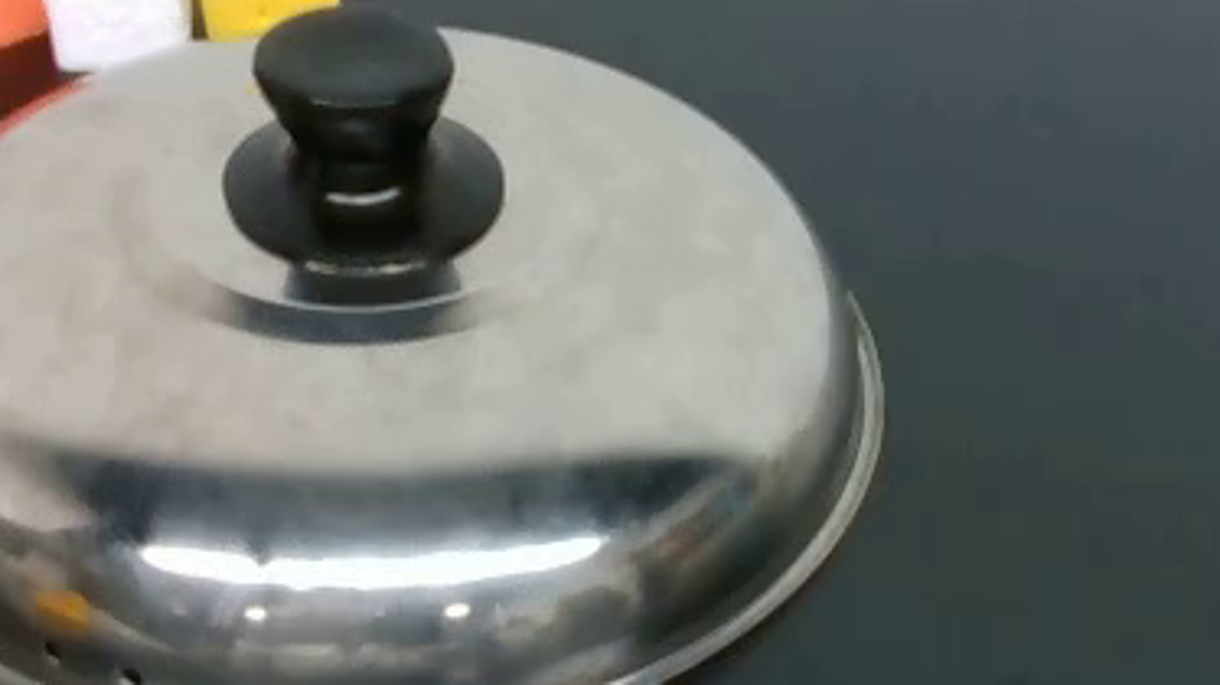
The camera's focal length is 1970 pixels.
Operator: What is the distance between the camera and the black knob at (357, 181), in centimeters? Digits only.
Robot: 38.2
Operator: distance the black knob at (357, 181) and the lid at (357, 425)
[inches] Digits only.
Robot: 2.1
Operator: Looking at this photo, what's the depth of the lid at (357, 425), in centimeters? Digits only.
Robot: 35.6
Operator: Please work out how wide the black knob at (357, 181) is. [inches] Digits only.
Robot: 1.8
